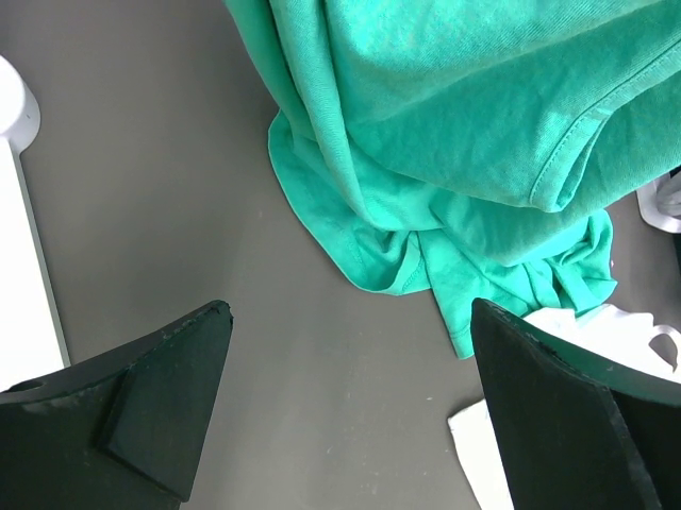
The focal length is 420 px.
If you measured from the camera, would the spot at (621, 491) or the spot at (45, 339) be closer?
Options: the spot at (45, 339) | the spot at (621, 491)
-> the spot at (621, 491)
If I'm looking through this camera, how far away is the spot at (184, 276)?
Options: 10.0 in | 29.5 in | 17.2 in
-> 10.0 in
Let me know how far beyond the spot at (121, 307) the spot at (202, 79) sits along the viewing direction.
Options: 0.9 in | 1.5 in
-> 1.5 in
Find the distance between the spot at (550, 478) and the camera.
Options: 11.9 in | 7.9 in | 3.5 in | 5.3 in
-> 3.5 in
